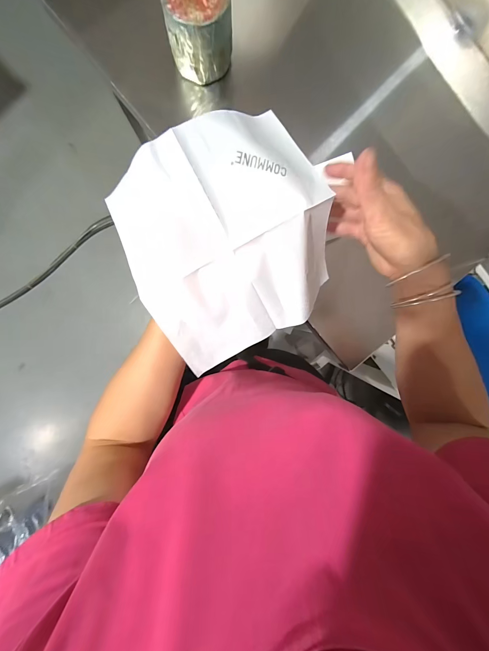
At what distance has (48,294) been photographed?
1.323 metres

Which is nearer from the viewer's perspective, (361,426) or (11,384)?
(361,426)

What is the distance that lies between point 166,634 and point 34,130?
1.636 meters

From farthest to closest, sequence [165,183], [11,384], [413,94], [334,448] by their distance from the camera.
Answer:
[11,384], [413,94], [165,183], [334,448]

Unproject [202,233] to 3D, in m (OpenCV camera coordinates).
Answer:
(-0.041, -0.090, 0.263)

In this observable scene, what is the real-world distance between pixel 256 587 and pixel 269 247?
0.254m

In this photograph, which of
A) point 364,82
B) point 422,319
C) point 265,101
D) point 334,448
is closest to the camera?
point 334,448

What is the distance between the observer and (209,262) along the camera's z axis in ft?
0.900

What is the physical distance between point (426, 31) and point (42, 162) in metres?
1.448

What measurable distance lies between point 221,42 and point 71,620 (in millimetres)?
601

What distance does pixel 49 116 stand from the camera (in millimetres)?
1116

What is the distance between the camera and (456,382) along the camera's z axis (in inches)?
11.54

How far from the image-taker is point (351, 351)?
60.1cm

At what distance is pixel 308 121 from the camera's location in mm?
580

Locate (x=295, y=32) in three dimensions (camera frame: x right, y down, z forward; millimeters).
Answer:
(96, -557, 508)

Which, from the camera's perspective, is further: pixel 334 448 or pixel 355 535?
pixel 334 448

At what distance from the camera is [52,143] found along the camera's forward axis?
1.176m

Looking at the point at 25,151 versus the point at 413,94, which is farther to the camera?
the point at 25,151

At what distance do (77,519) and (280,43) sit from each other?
793 millimetres

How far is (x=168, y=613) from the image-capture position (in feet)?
0.446

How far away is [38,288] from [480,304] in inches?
65.00

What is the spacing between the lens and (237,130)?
0.790ft

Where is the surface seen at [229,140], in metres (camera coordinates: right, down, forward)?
(-0.013, -0.166, 0.240)
